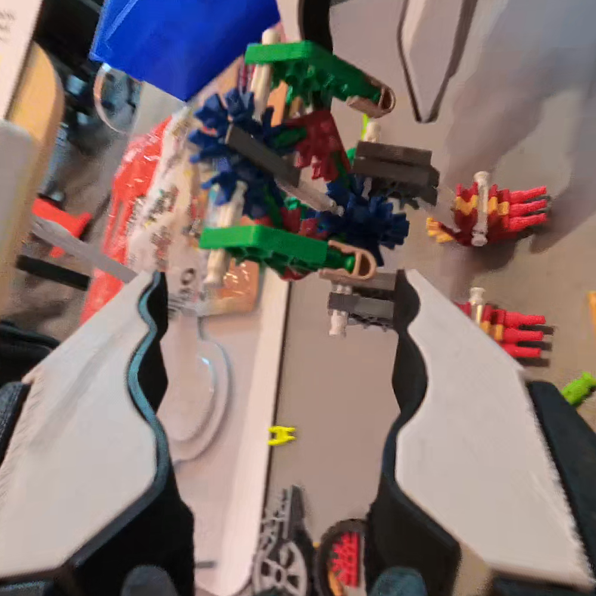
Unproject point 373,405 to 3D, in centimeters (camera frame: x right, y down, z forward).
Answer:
(3.7, 5.4, 23.5)

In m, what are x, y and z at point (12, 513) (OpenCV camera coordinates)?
(-0.040, 0.030, 0.064)

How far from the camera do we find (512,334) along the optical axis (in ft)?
0.61

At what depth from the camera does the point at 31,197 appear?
9.43 inches

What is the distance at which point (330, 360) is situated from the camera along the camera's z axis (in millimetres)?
265

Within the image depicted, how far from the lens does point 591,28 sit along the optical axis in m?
0.22

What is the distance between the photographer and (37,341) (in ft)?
4.53

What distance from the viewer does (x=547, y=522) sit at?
0.07m

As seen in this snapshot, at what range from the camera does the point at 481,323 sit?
0.19m

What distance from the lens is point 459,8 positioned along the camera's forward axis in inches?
5.70

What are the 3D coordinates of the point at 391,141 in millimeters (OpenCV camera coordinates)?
(53, -90, 286)

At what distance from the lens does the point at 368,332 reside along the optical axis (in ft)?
0.82
